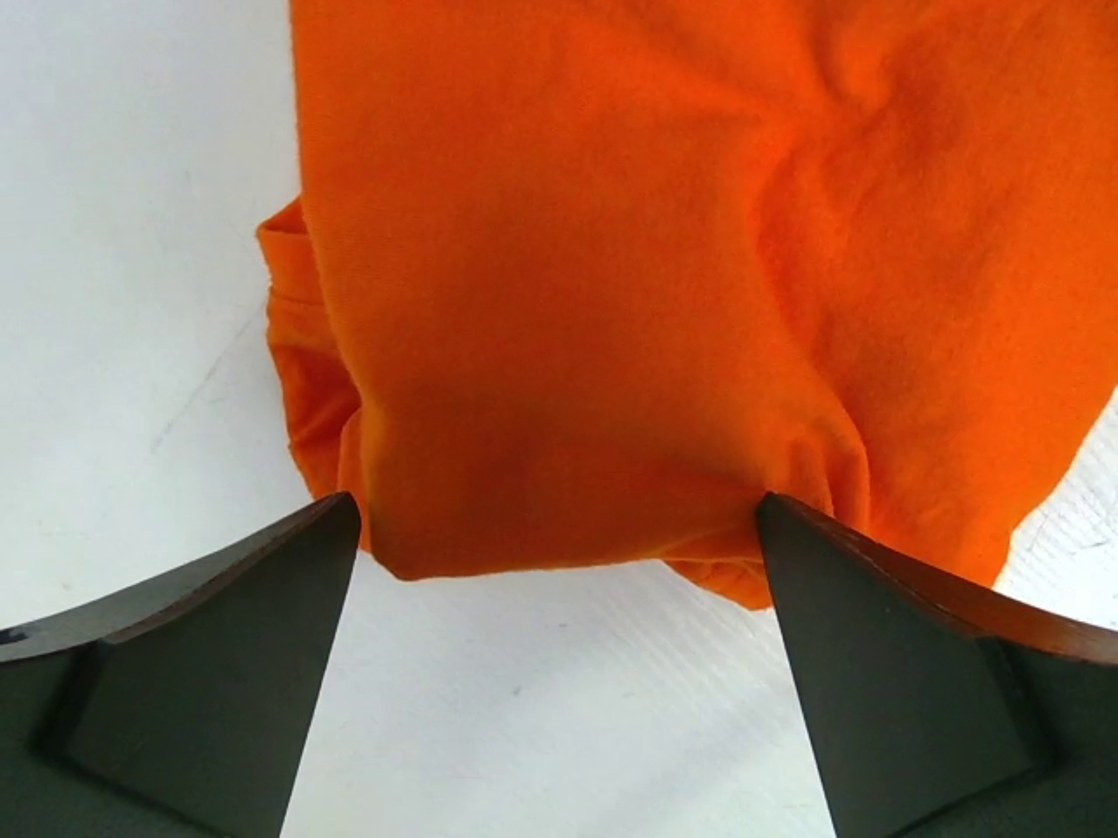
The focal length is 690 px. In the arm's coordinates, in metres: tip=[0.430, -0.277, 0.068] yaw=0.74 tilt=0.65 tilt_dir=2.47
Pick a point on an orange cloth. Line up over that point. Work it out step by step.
Orange cloth: at (626, 269)
Going straight down, the gripper lands at: (554, 508)
Gap right in the picture ≈ 0.015 m
Gap up in the picture ≈ 0.050 m
Picture right, in the arm's axes = (cos(yaw), sin(yaw)) = (cos(0.74), sin(0.74)) = (0.738, 0.674)
Picture up, in the arm's axes = (-sin(yaw), cos(yaw)) = (-0.674, 0.738)
Move = gap right * picture right + gap up * picture up = 0.015 * (0.738, 0.674) + 0.050 * (-0.674, 0.738) = (-0.023, 0.047) m
Target = tip + move = (0.430, -0.277) + (-0.023, 0.047) = (0.407, -0.230) m
Distance to move = sqrt((-0.023)^2 + 0.047^2) = 0.052 m
Already lined up (within 0.02 m)? 0.052 >= 0.02, so no
